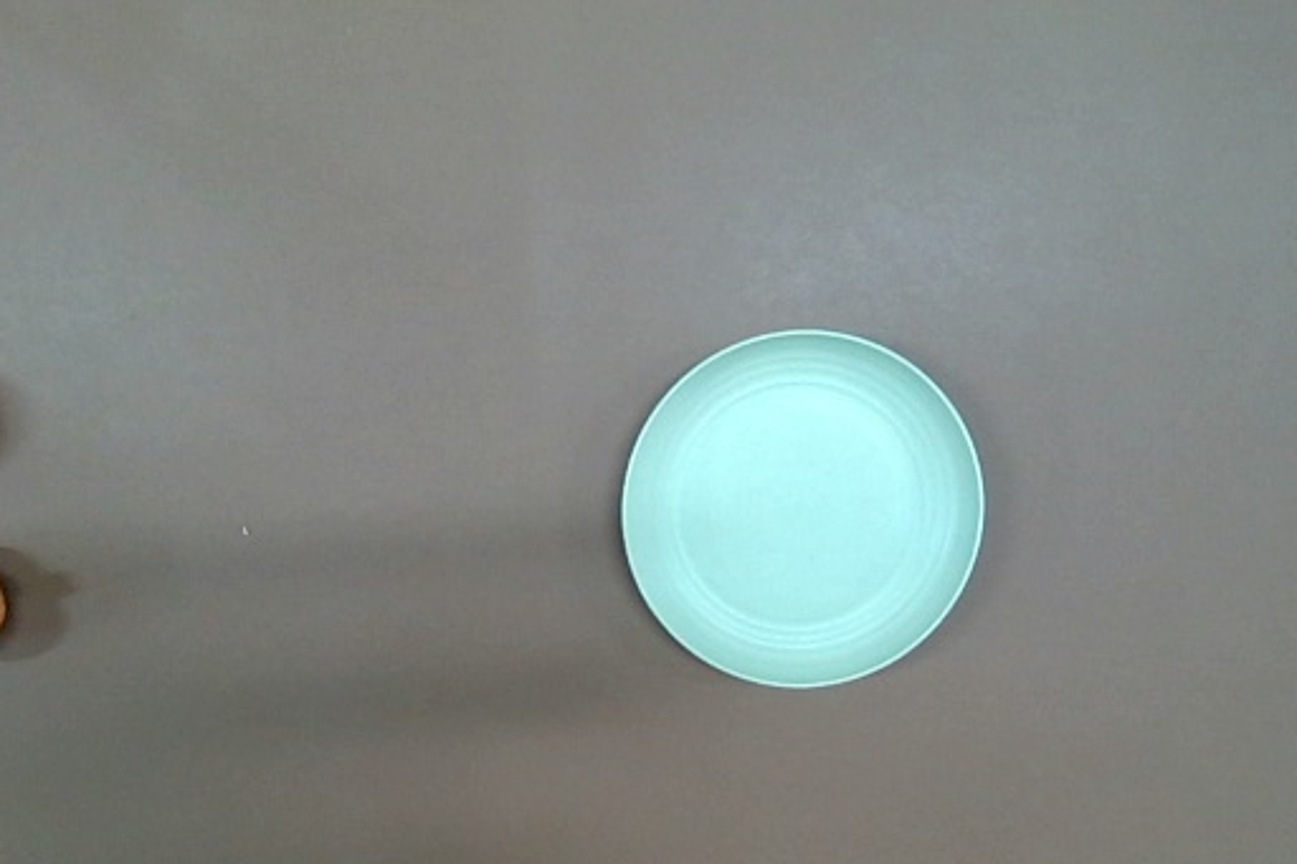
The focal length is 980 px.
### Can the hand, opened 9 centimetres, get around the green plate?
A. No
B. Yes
A. No

